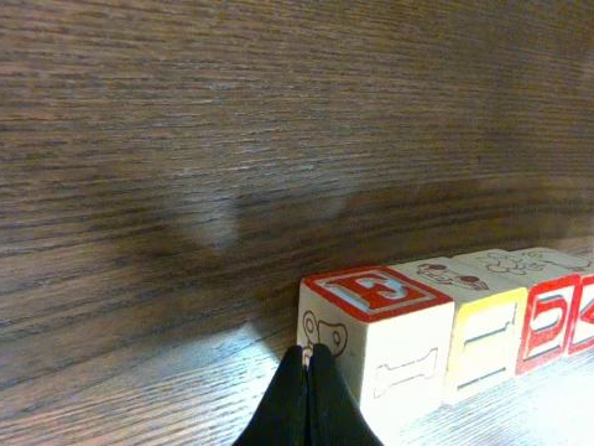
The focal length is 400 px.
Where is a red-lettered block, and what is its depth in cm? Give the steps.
Pixel: (551, 283)
Endpoints: (509, 253), (563, 354)
Size in the image = sqrt((563 - 509)^2 + (354 - 253)^2) = 115 px
Physical size: about 3.7 cm
Distance = focal length * physical size / size in the image = 400 * 3.7 / 115 = 12.9 cm
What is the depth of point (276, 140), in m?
0.099
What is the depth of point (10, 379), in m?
0.079
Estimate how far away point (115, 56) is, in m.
0.078
